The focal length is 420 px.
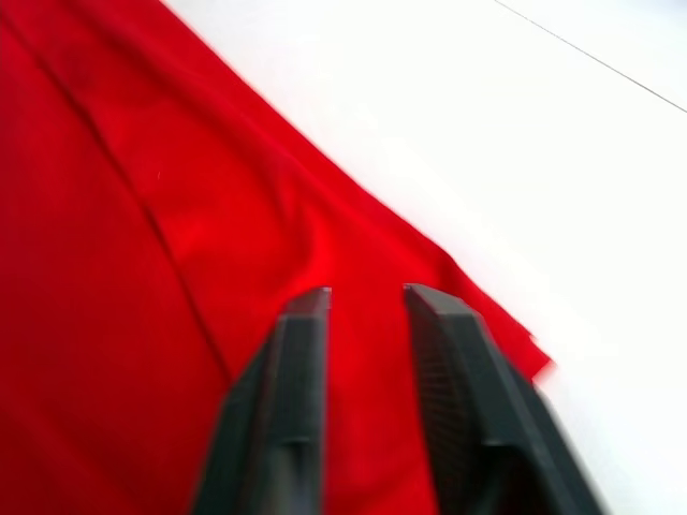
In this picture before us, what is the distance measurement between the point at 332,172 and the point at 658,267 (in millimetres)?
156

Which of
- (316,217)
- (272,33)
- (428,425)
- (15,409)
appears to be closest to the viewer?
(428,425)

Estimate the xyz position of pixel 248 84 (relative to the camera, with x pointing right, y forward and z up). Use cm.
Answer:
(-4.7, 20.5, 8.3)

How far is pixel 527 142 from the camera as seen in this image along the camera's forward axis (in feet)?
0.734

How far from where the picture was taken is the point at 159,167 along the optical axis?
170 mm

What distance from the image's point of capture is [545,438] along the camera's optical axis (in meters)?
0.060

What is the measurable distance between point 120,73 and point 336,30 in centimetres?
12.3

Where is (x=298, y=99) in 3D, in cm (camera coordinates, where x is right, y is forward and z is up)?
(-2.2, 20.7, 7.7)

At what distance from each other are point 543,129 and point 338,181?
0.432 ft

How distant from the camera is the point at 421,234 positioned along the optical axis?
170mm

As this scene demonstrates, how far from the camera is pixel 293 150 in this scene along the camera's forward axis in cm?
18.5

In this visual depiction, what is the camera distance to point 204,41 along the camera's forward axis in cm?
22.0

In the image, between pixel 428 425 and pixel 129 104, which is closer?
pixel 428 425

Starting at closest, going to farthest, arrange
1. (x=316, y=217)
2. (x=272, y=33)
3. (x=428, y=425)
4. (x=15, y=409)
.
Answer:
(x=428, y=425), (x=15, y=409), (x=316, y=217), (x=272, y=33)

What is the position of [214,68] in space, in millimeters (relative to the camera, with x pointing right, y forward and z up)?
(-64, 206, 92)

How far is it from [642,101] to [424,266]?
223mm

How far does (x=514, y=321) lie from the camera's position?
0.157 metres

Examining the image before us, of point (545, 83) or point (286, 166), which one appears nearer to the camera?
point (286, 166)

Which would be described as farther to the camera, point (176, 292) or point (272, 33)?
point (272, 33)

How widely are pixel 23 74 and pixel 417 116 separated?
18.7 cm

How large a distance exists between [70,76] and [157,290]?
4.70 inches

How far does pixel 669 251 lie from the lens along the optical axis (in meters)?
0.199

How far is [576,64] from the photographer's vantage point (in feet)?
0.914
